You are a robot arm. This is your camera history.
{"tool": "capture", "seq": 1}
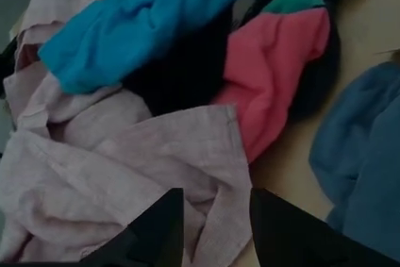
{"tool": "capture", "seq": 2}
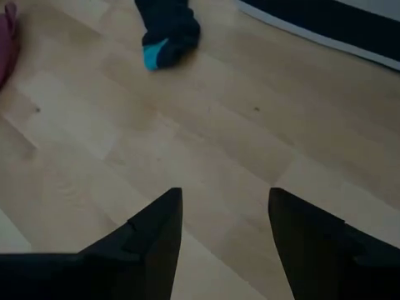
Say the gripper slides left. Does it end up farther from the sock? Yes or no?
no
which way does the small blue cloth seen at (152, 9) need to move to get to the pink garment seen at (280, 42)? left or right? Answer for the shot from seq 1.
right
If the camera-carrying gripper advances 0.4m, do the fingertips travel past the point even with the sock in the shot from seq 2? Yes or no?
yes
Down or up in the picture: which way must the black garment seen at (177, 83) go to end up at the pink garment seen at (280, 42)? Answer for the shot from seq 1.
up
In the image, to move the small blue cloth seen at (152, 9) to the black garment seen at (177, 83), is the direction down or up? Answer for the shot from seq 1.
down
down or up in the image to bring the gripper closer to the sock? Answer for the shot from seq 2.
up
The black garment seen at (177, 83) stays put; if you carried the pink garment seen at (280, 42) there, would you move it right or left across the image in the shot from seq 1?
left
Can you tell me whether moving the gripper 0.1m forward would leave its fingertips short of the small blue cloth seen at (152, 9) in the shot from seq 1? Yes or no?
yes
